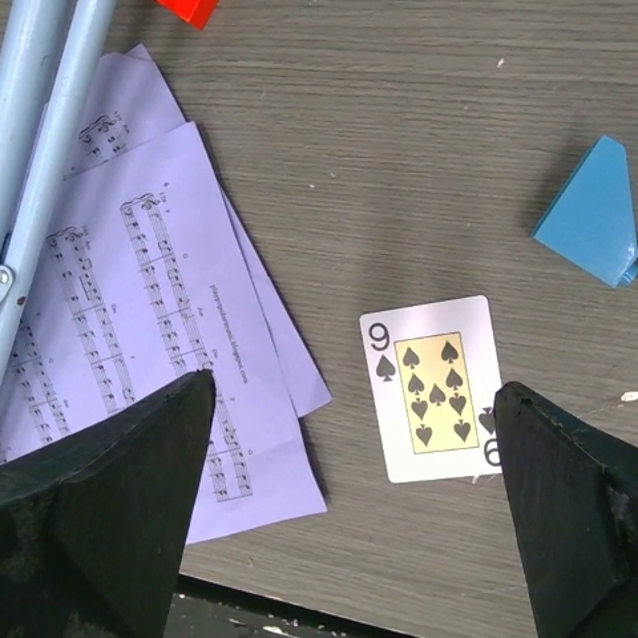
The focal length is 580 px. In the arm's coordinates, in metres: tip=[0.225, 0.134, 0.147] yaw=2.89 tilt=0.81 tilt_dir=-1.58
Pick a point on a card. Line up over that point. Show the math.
Card: at (427, 342)
Going straight down, the gripper lands at: (423, 327)
Gap right in the image ≈ 0.002 m
Gap up in the image ≈ -0.008 m
Image right, in the arm's axes = (cos(yaw), sin(yaw)) = (cos(2.89), sin(2.89)) = (-0.969, 0.249)
Image up, in the arm's axes = (-sin(yaw), cos(yaw)) = (-0.249, -0.969)
Move = gap right × image right + gap up × image up = 0.002 × (-0.969, 0.249) + (-0.008) × (-0.249, -0.969) = (0.000, 0.008) m
Target = tip + move = (0.225, 0.134) + (0.000, 0.008) = (0.225, 0.142) m
Length of the move = √(0.000² + 0.008²) = 0.008 m
Lined up before the move (within 0.02 m)? 0.008 < 0.02, so yes
